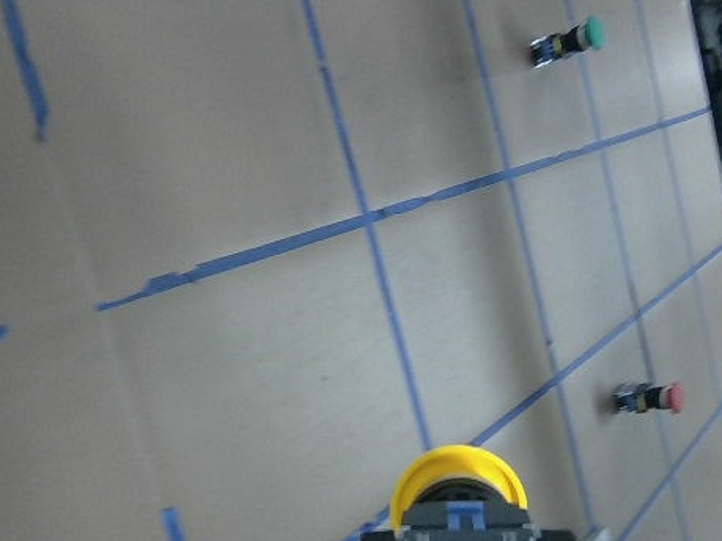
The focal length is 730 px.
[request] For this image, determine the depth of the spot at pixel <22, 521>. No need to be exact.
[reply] approx. 45 centimetres
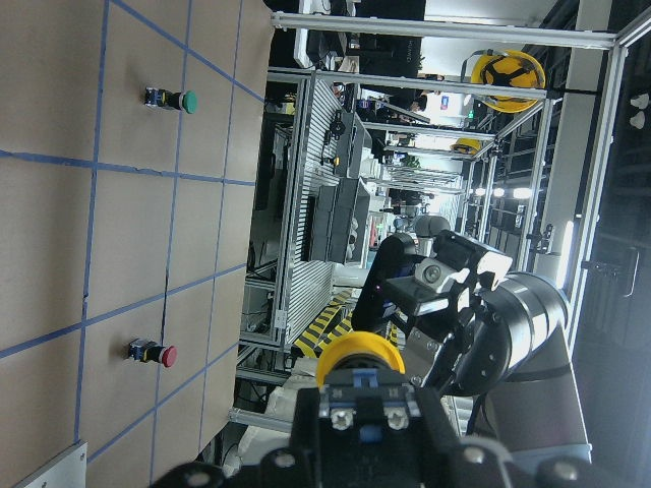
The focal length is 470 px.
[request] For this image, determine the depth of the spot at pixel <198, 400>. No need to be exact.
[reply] approx. 119 centimetres
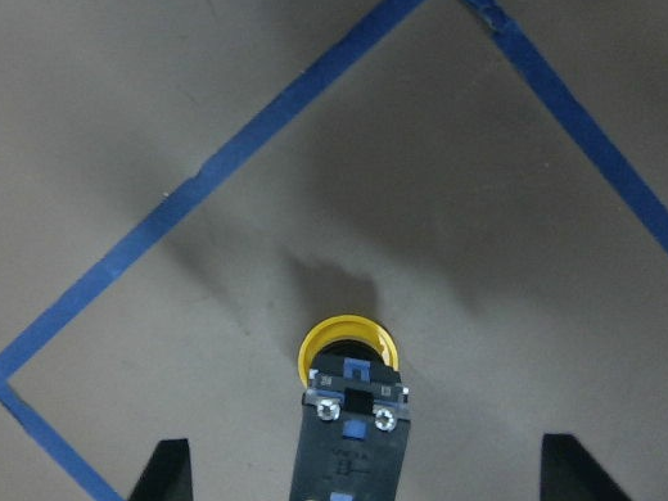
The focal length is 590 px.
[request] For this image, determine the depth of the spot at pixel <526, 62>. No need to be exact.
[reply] approx. 21 centimetres
